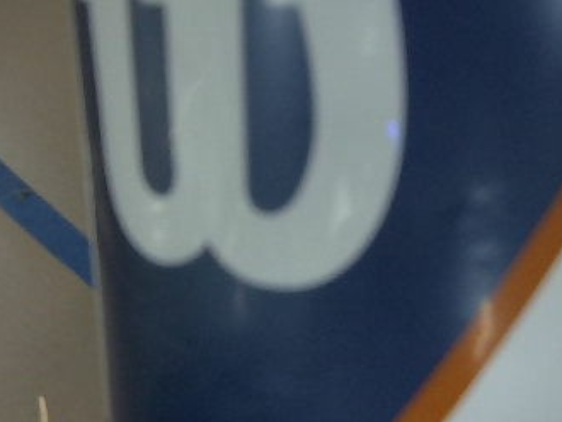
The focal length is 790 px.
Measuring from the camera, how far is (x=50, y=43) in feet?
0.71

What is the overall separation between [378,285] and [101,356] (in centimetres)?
15.9

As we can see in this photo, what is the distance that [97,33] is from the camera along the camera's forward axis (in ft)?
0.29

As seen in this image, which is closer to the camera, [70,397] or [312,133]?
[312,133]

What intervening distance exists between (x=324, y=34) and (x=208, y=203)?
0.89 inches

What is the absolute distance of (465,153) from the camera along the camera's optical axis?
81 millimetres

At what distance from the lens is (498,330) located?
3.45 inches

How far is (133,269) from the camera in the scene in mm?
96

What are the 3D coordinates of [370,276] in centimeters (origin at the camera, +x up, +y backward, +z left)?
(-0.7, -8.4, -0.9)

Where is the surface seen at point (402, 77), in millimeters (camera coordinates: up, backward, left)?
(13, -78, -12)

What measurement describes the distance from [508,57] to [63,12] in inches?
6.47

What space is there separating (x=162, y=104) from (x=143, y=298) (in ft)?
0.08

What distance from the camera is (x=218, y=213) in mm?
86

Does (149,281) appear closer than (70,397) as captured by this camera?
Yes

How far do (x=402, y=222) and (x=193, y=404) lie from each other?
3.4 centimetres

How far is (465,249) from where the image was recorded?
0.08 m

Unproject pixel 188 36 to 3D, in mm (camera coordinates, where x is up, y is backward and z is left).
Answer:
(18, -82, 10)

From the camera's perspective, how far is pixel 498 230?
8.4 cm

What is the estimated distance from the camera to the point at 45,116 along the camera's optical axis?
0.22m

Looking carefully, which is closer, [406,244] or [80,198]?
[406,244]

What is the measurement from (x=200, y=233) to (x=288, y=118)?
17 mm
